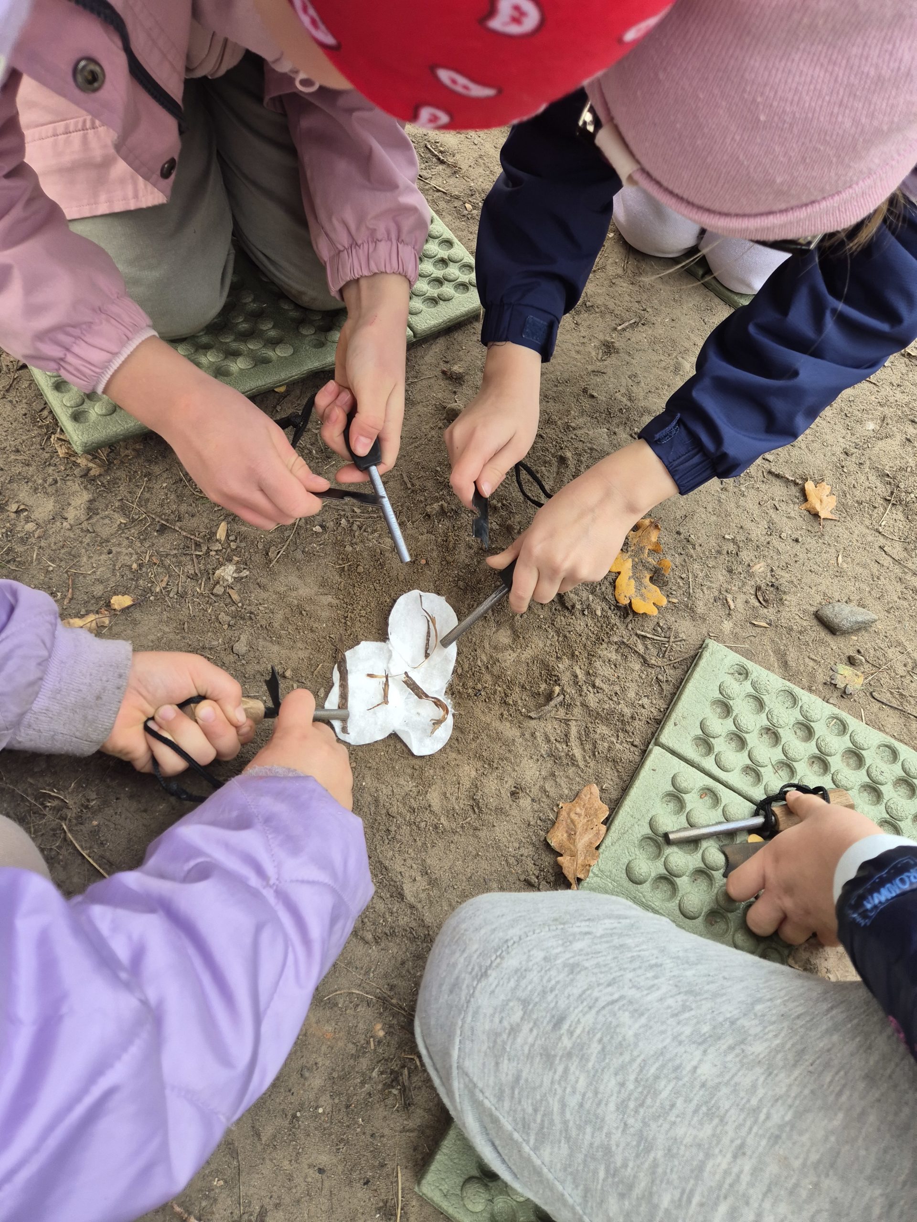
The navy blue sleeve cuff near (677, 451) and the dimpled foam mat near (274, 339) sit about 0.336 metres from each other.
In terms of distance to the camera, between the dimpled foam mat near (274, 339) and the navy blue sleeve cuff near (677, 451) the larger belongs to the dimpled foam mat.
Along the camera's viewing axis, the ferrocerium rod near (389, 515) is 0.682 metres out.
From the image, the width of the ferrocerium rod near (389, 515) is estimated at 0.008 metres.
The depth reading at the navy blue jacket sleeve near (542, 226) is 0.714 metres.
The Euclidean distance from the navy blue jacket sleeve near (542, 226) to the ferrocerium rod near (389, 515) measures 0.230 metres.
